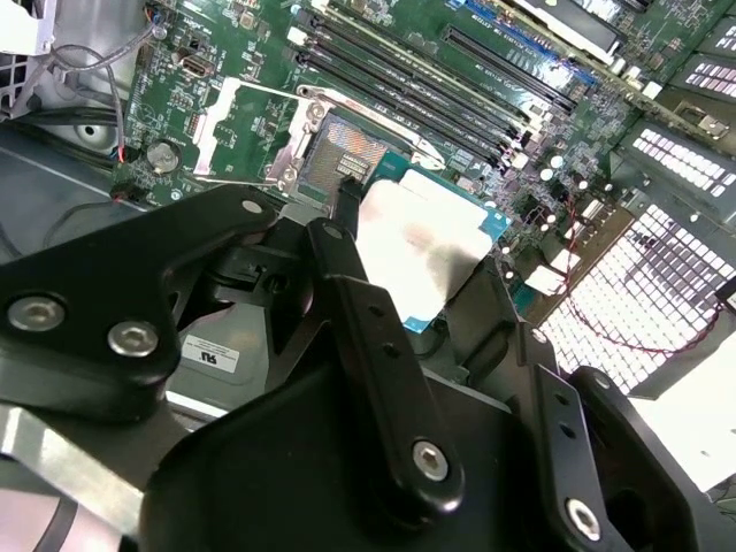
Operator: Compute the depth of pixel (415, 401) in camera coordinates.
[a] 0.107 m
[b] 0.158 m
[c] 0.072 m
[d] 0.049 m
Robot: [c]
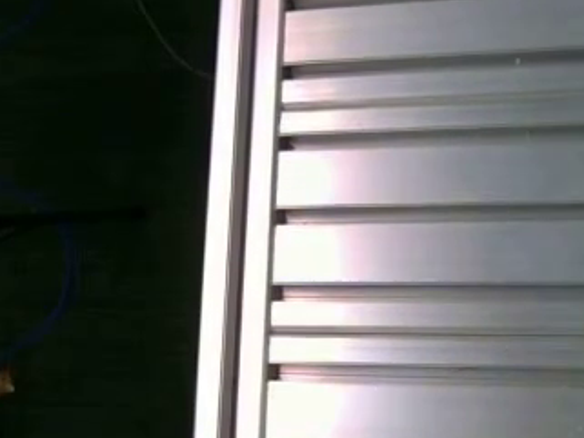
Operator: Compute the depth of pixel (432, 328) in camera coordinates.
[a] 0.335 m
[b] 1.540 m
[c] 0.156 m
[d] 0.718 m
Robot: [a]
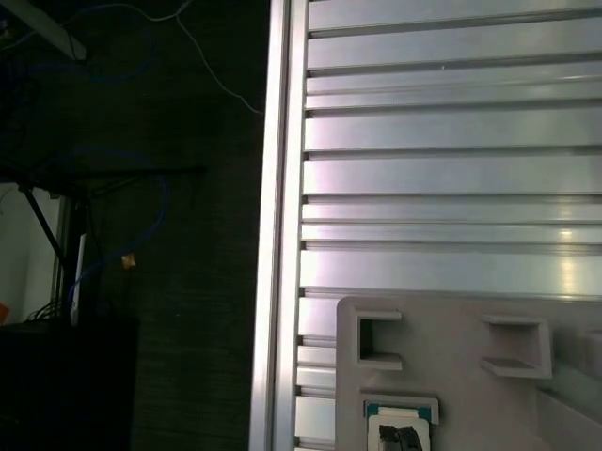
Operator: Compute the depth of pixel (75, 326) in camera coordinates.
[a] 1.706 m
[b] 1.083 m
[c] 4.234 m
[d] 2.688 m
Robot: [b]
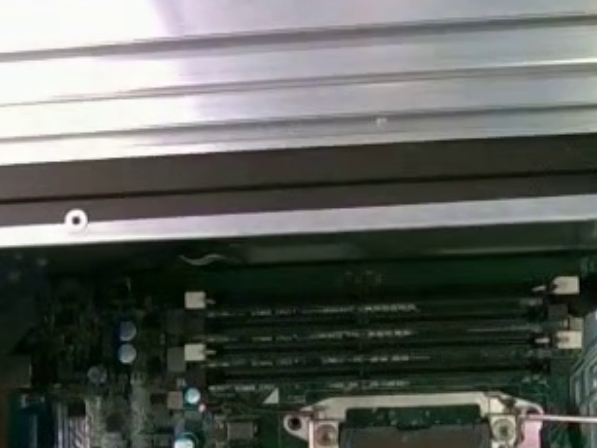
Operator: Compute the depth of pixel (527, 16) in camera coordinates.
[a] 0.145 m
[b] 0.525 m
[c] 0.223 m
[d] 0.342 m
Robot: [d]
